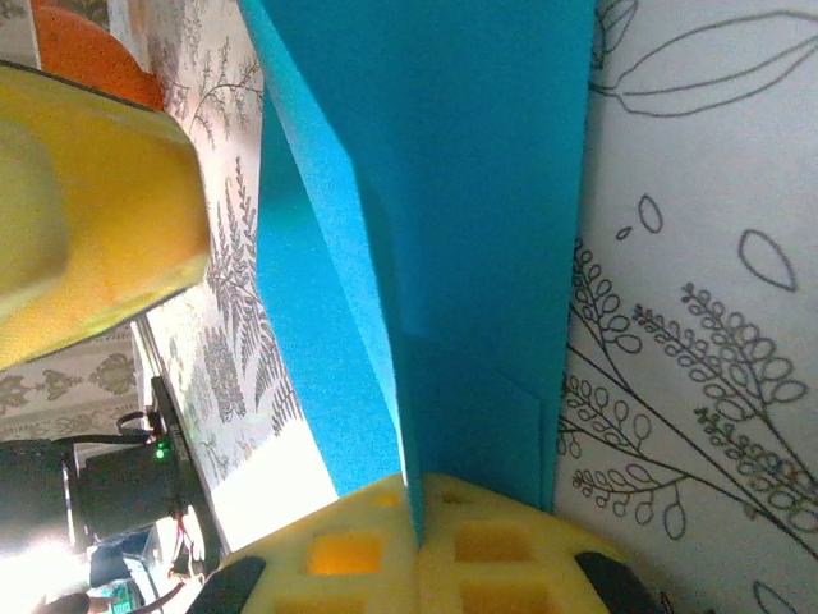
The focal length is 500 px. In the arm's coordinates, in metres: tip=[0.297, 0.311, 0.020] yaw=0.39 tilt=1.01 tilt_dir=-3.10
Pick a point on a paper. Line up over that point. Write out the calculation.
Paper: at (449, 192)
Going straight down, the gripper lands at: (454, 483)
Gap right in the picture ≈ 0.012 m
Gap up in the picture ≈ 0.055 m
Picture right, in the arm's axes = (cos(yaw), sin(yaw)) = (cos(0.39), sin(0.39)) = (0.925, 0.380)
Picture up, in the arm's axes = (-sin(yaw), cos(yaw)) = (-0.380, 0.925)
Move = gap right × picture right + gap up × picture up = 0.012 × (0.925, 0.380) + 0.055 × (-0.380, 0.925) = (-0.010, 0.055) m
New position = tip + move = (0.297, 0.311) + (-0.010, 0.055) = (0.287, 0.366) m
Distance to move = √((-0.010)² + 0.055²) = 0.056 m
Lined up before the move (within 0.02 m)? 0.056 ≥ 0.02, so no
